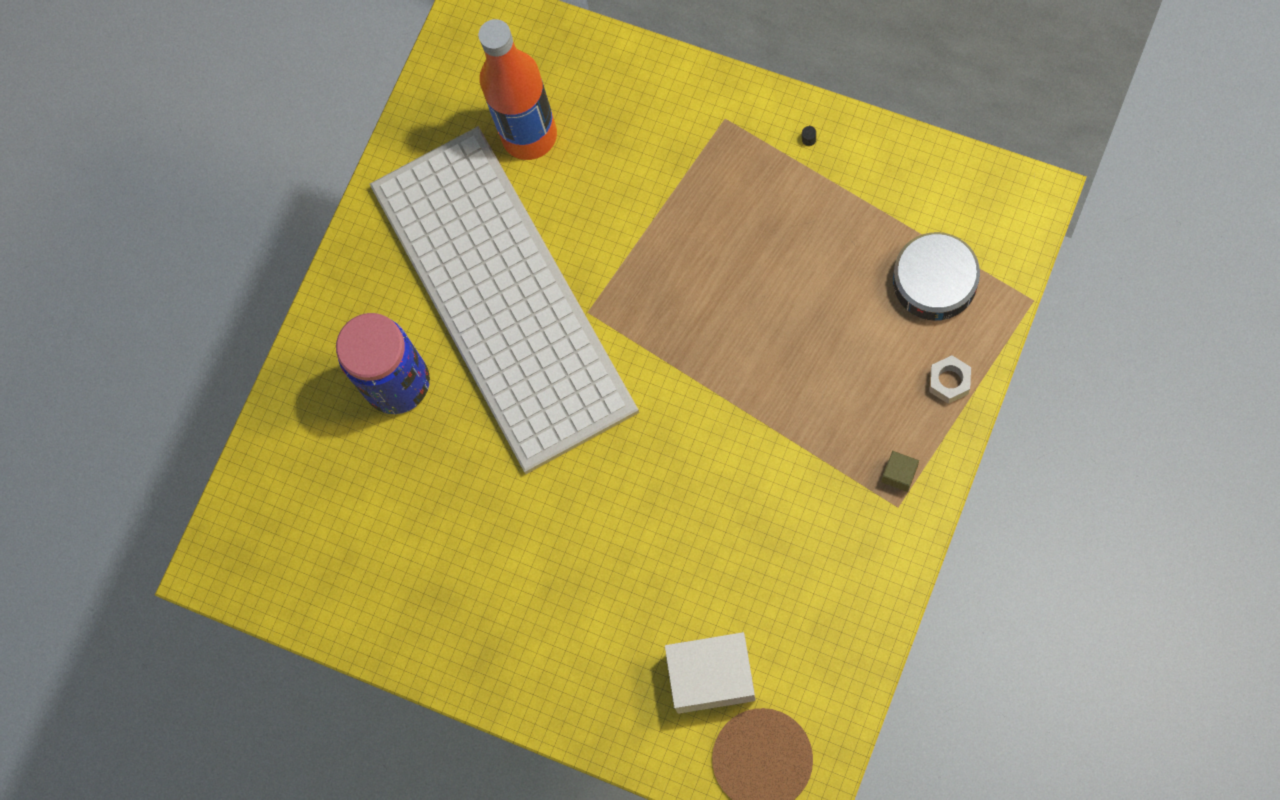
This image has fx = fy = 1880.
Query: Please report the distance between the lens and the coaster located at column 762, row 756.
A) 1.79 m
B) 0.62 m
C) 0.36 m
D) 1.05 m
Result: A
Query: How far off is pixel column 525, row 113 from whoever took this picture?
A) 0.90 m
B) 1.88 m
Result: B
Query: Between the nut located at column 956, row 368 and the coaster located at column 762, row 756, how far is it?
A) 0.43 m
B) 0.89 m
Result: A
Query: What's the depth to the nut located at column 956, row 368?
A) 1.04 m
B) 0.58 m
C) 1.87 m
Result: C
Query: Tell me if the keyboard located at column 504, row 300 is nearer to the camera than 0.8 m.
A) Yes
B) No
Result: B
Query: Estimate the camera's range to the bottle located at column 515, row 94.
A) 1.11 m
B) 1.84 m
C) 0.67 m
D) 0.40 m
Result: B
